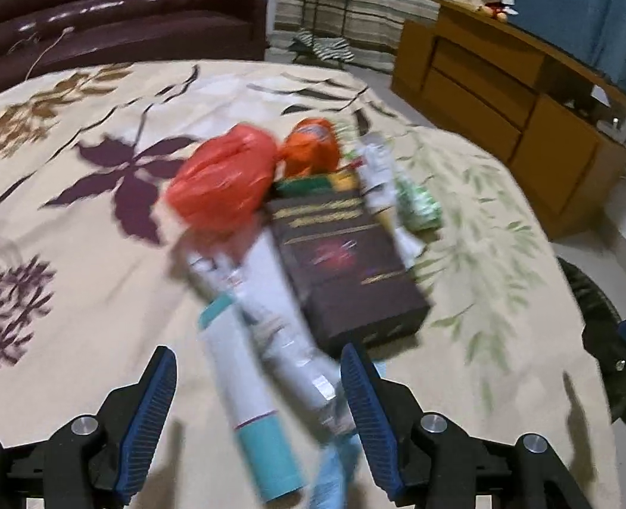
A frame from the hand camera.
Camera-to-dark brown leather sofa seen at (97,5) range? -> 1.48 metres.
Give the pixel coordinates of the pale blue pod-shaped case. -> This image doesn't seem to have a pale blue pod-shaped case in it.
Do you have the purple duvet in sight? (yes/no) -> No.
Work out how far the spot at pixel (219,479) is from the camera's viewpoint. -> 0.12 metres.
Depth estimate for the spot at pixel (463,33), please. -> 1.39 metres.
